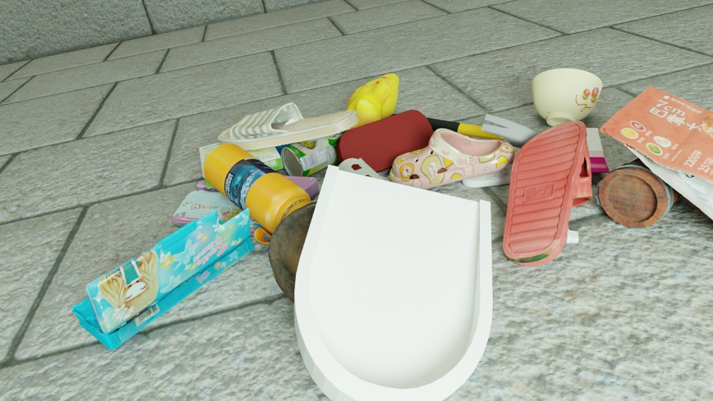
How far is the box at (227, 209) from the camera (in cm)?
83.5
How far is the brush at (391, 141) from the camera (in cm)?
88.5
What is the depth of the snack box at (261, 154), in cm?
92.0
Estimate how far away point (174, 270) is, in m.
0.610
